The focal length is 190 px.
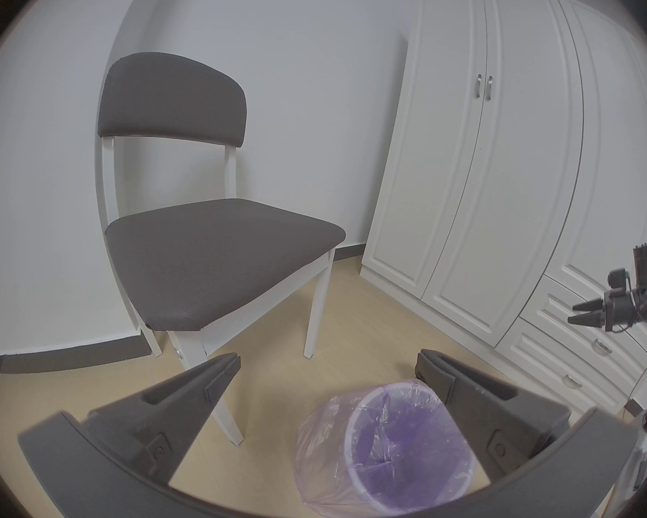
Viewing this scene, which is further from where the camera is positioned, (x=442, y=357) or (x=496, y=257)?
(x=496, y=257)

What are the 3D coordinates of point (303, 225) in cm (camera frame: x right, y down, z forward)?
(-3.9, -6.5, 37.2)

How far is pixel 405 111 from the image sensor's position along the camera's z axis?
0.72 metres

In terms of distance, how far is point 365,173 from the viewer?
1.10m

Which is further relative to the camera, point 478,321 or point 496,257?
point 478,321

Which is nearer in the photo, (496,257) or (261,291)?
(261,291)

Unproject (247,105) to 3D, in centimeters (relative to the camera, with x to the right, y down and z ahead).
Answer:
(-28.1, -56.6, 57.0)

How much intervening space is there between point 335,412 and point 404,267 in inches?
30.38

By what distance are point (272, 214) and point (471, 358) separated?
0.94 m

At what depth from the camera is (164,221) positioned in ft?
0.91

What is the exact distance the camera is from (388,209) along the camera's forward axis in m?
0.91

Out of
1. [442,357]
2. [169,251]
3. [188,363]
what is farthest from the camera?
[169,251]

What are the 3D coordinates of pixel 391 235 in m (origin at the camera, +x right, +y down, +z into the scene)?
(0.339, -0.117, 0.933)

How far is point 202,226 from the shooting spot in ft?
0.93

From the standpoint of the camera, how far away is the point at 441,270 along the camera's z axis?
75.6cm

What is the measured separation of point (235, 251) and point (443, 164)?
838 mm

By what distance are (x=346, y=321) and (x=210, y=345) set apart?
0.66m

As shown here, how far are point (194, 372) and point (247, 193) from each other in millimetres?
789

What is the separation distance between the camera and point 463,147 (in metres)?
0.59

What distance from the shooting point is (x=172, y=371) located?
1.380ft

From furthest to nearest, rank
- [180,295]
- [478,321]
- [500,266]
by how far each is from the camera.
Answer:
[478,321] > [500,266] > [180,295]

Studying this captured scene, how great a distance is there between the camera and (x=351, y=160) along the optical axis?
3.250 feet

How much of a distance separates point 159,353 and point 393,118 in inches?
64.30
